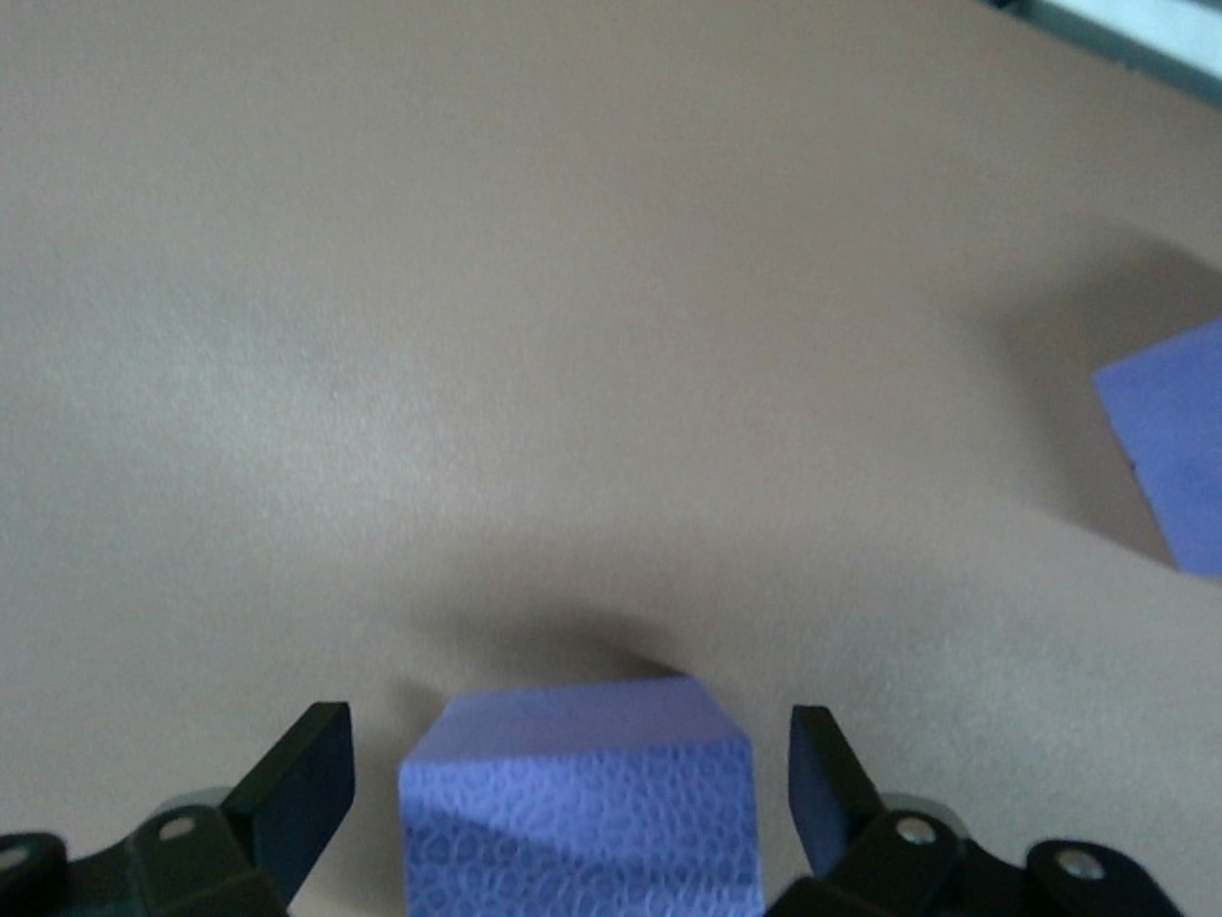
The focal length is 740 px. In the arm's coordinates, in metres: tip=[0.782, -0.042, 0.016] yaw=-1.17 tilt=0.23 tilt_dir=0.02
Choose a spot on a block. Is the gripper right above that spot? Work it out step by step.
Block: at (587, 801)
Going straight down, the gripper lands at: (570, 746)
Error right in the picture ≈ 0.002 m
Error up in the picture ≈ 0.000 m
Picture right, in the arm's axes = (cos(yaw), sin(yaw)) = (cos(-1.17), sin(-1.17)) = (0.390, -0.921)
Picture up, in the arm's axes = (-sin(yaw), cos(yaw)) = (0.921, 0.390)
Move = error right × picture right + error up × picture up = 0.002 × (0.390, -0.921) + 0.000 × (0.921, 0.390) = (0.001, -0.002) m
Goal = tip + move = (0.782, -0.042) + (0.001, -0.002) = (0.783, -0.044) m
Distance to move = √(0.001² + (-0.002)²) = 0.002 m
Lined up (within 0.02 m)? 0.002 < 0.02, so yes
